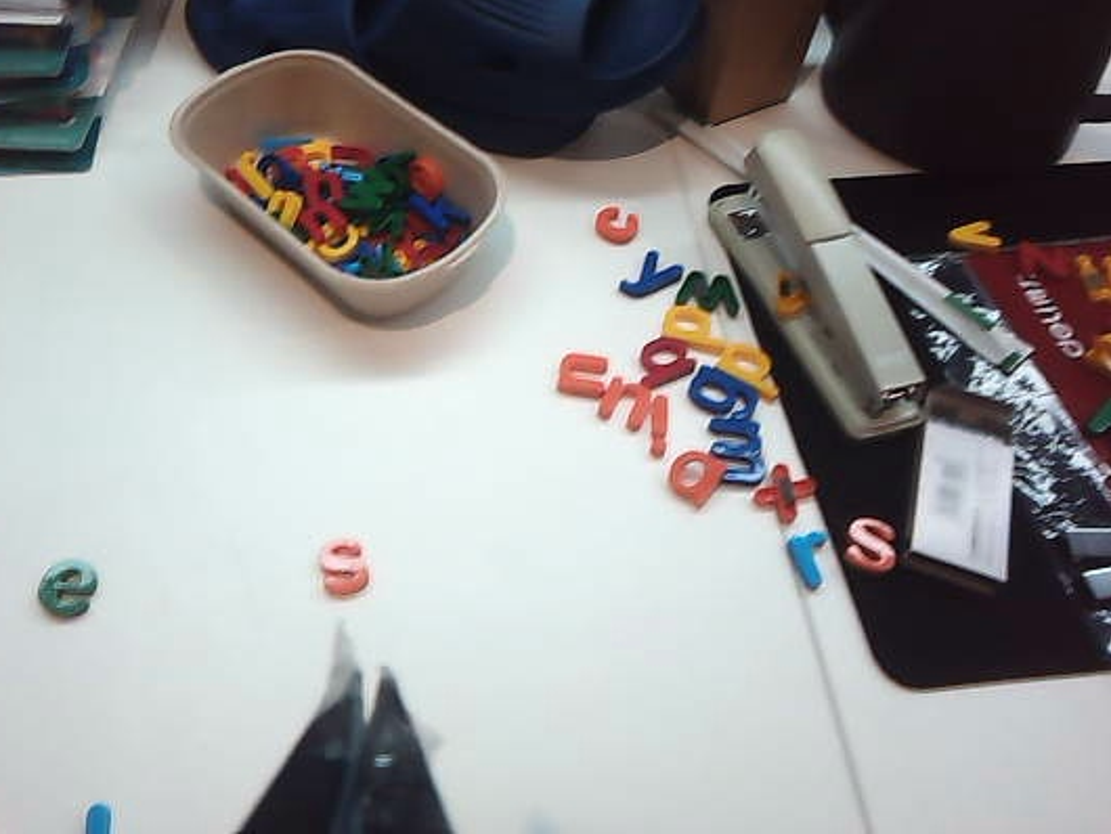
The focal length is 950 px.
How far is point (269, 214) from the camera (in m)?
0.473
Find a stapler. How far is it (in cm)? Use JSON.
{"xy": [785, 227], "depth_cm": 47.5}
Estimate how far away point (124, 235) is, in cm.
53.0
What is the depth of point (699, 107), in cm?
58.3
